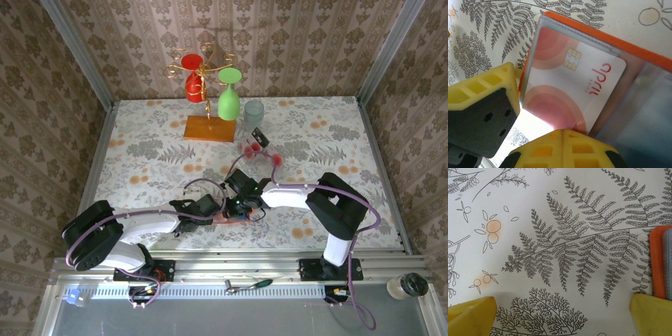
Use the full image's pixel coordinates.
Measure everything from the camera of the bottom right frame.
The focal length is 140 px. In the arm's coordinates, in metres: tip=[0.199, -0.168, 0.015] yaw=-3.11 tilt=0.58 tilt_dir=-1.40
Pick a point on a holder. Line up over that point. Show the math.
Holder: pixel (658, 262)
Spot straight below the gripper: (564, 300)
Gap right in the picture ~ 0.063 m
Gap up in the picture ~ 0.025 m
Picture right, in the arm's axes = (cos(yaw), sin(yaw)) = (cos(-3.11), sin(-3.11)) = (-1.000, -0.032)
Picture up, in the arm's axes = (-sin(yaw), cos(yaw)) = (0.032, -1.000)
Move = gap right * picture right + gap up * picture up = 0.063 * (-1.000, -0.032) + 0.025 * (0.032, -1.000) = (-0.062, -0.027) m
Goal = tip + move = (0.199, -0.168) + (-0.062, -0.027) = (0.137, -0.195) m
Length of the move = sqrt((-0.062)**2 + (-0.027)**2) = 0.068 m
Lined up already (within 0.02 m)? 0.068 >= 0.02, so no
